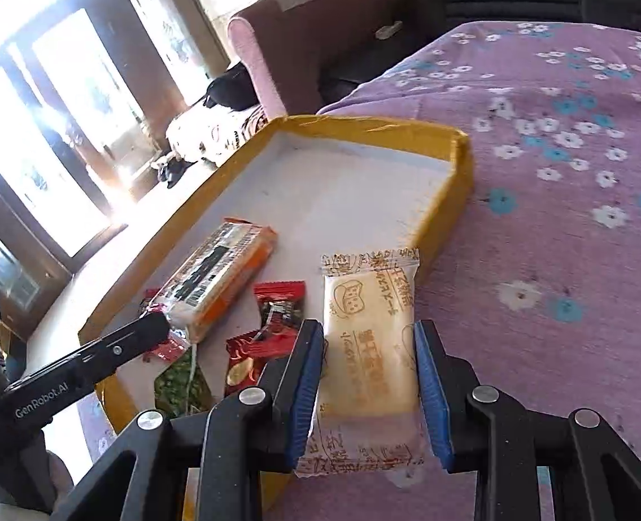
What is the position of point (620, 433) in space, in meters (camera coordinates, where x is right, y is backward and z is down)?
(0.141, -0.105, 0.089)

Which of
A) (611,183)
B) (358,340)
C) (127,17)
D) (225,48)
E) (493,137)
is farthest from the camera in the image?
(225,48)

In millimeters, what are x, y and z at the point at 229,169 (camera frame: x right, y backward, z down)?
(-96, -341, -92)

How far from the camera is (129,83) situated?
232.8cm

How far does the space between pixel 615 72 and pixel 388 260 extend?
0.427 meters

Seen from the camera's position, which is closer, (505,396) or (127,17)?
(505,396)

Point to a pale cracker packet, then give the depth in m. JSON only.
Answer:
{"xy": [368, 349], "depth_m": 0.112}

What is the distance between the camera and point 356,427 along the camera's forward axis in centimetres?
9.9

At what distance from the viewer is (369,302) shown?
12.5 centimetres

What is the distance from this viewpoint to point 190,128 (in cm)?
208.6

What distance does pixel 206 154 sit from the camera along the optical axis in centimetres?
212.8

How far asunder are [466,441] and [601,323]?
14.8 centimetres

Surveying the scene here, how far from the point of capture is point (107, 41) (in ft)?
6.649

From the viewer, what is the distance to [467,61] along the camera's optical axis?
1.327 ft

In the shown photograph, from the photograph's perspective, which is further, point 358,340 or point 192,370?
point 192,370

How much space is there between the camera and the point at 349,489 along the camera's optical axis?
152 mm

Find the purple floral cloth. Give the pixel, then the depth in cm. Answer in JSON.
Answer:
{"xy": [583, 247], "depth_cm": 17.6}

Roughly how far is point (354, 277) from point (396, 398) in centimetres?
5.2

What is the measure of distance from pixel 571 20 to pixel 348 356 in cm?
144.1
